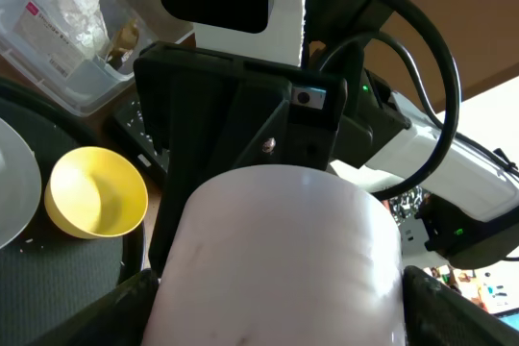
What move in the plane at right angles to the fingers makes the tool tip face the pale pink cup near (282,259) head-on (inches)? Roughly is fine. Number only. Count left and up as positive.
[+0, +1]

